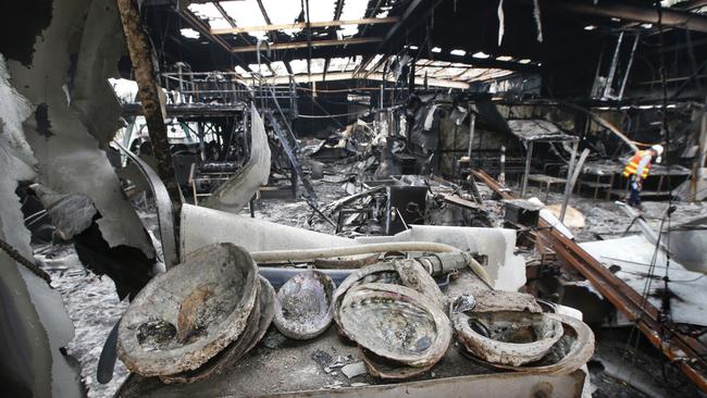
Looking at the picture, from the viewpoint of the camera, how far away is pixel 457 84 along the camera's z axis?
59.0 ft

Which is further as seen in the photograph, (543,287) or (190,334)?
(543,287)

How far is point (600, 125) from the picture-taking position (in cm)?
1102

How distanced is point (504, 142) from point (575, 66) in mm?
4612

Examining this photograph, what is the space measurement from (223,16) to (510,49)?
9731mm

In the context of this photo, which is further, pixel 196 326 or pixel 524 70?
pixel 524 70

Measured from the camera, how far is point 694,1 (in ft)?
22.4

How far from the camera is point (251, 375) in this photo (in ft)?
3.93

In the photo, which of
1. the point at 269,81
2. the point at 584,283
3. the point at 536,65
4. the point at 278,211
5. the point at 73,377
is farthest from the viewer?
the point at 269,81

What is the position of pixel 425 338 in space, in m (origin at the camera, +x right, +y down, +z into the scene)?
(0.31, 0.60, 1.27)

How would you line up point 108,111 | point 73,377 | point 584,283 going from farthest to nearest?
point 584,283
point 108,111
point 73,377

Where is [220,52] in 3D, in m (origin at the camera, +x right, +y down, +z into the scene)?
(-4.93, -5.41, 10.95)

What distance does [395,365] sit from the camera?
116 cm

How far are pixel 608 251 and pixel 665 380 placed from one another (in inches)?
90.5

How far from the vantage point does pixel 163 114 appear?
170cm

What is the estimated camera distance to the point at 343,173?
44.2 ft

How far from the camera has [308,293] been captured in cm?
160

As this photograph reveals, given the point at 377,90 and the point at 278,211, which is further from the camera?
the point at 377,90

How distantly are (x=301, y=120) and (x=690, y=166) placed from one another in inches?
752

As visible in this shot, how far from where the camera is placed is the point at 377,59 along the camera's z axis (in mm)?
13422

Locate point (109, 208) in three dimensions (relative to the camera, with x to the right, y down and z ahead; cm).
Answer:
(-144, 5, 174)

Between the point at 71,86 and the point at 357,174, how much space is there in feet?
35.0

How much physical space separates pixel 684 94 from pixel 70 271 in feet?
56.3
